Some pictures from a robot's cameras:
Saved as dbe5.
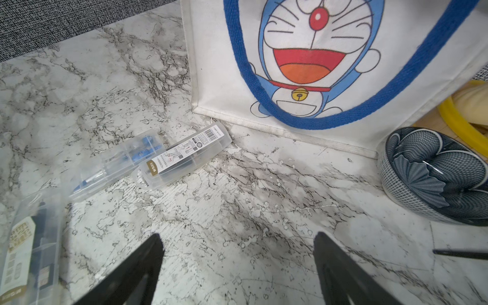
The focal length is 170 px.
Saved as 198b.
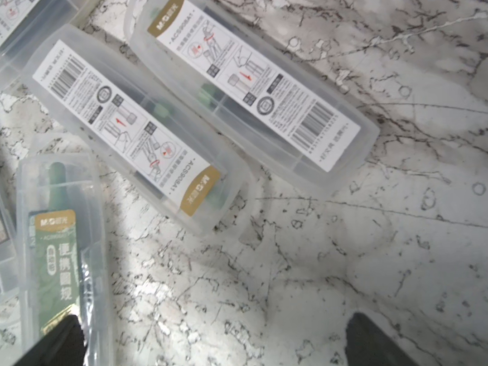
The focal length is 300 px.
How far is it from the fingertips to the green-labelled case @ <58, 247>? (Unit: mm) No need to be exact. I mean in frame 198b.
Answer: 97 millimeters
